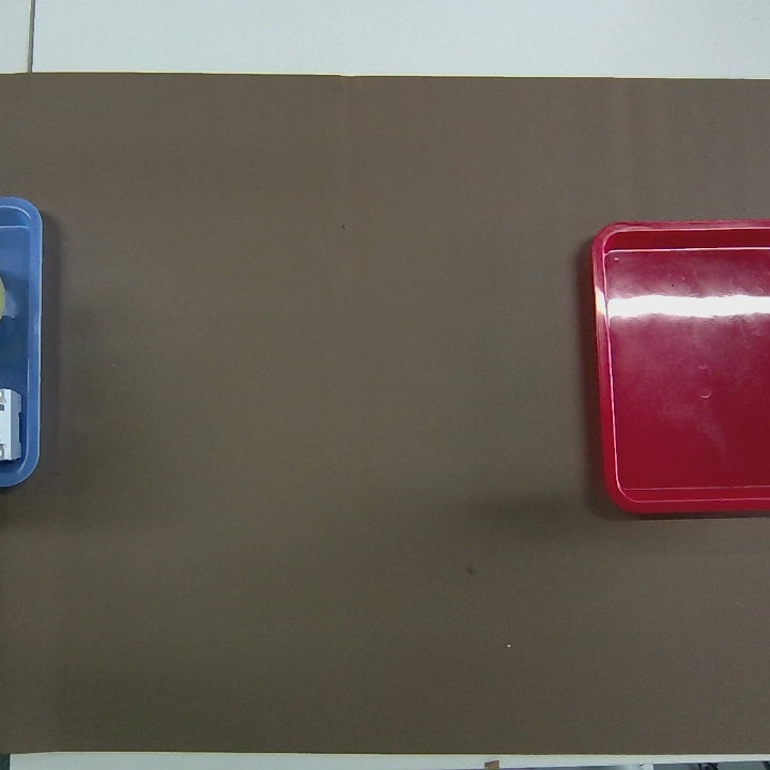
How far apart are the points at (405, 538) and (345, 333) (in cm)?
24.8
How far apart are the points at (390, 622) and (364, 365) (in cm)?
29.6
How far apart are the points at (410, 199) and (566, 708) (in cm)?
61.1
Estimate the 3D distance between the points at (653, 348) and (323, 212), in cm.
42.0
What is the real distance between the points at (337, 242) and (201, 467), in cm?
31.1
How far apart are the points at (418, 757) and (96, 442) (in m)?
0.509
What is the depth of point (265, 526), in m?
0.841
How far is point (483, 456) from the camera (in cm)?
85.0
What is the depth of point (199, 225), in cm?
87.9
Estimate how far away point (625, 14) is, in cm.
91.6
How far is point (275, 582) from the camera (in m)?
0.837
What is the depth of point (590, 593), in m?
0.833
